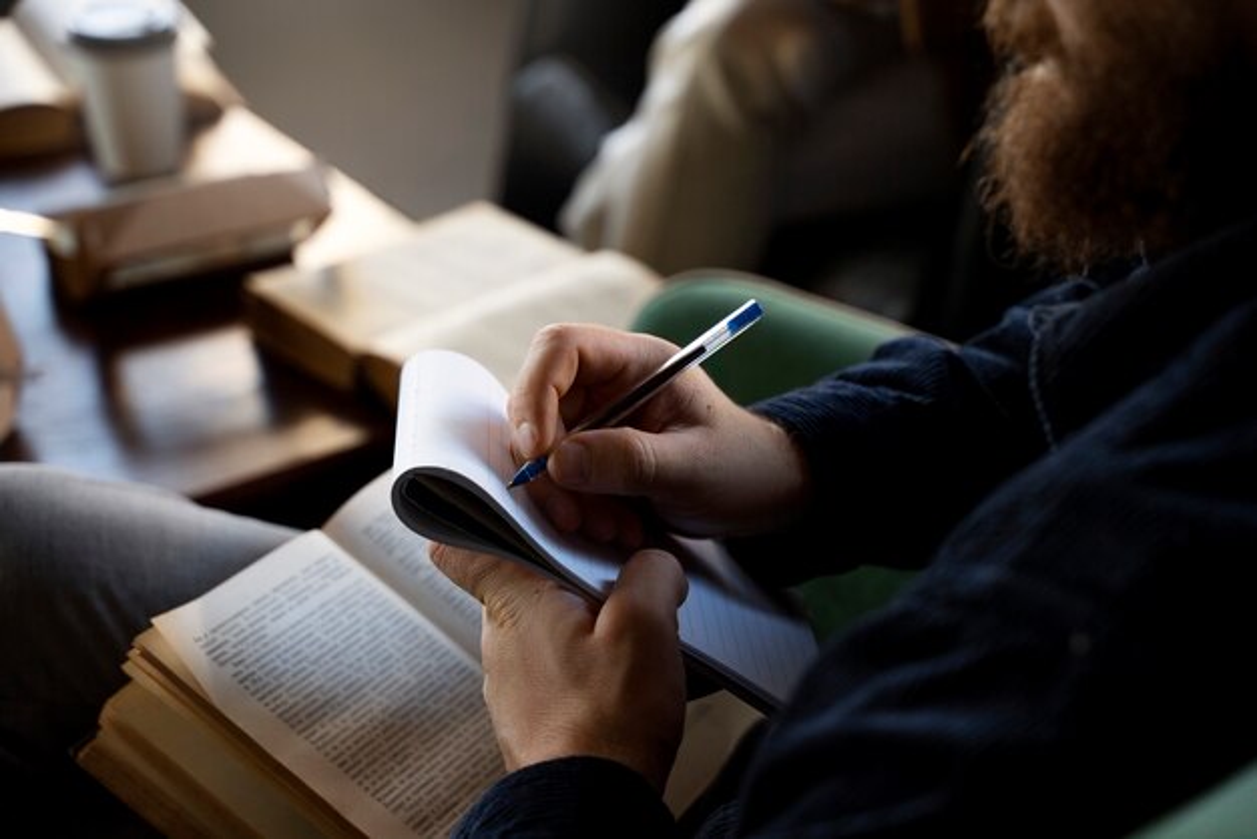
How much length does the pen located at column 657, row 380 have? (in cm) Answer in a sentence.

The real-world length of the pen located at column 657, row 380 comes to approximately 13.0 centimetres.

Do you know how wide the pen located at column 657, row 380 is? (in cm) Answer in a sentence.

To grasp the pen located at column 657, row 380, the gripper must open about 0.7 centimetres.

Estimate the distance between the camera and the pen located at column 657, row 380. (in cm) Answer in a sentence.

The distance between the lens and the pen located at column 657, row 380 is 89.7 centimetres.

